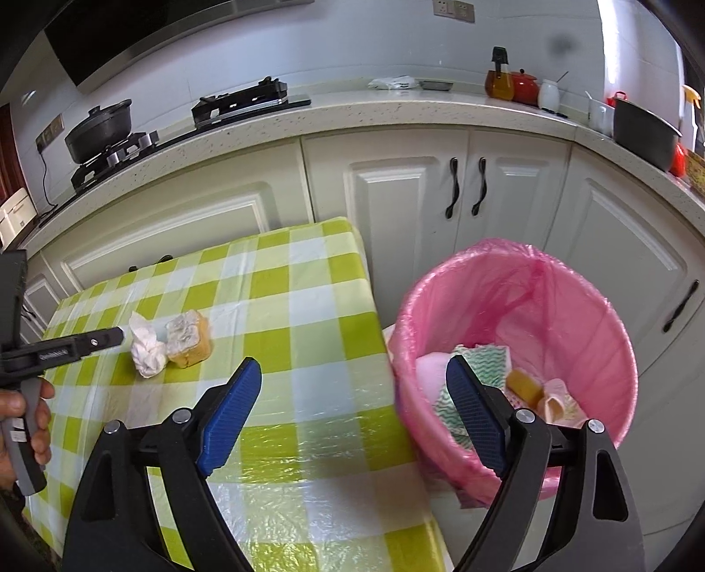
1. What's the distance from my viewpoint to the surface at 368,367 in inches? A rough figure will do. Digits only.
10
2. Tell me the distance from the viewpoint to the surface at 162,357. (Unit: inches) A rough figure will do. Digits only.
10
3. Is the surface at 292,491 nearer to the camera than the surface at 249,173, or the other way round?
surface at 292,491
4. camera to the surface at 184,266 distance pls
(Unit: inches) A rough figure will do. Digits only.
16
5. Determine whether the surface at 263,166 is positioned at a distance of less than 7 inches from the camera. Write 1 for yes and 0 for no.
0
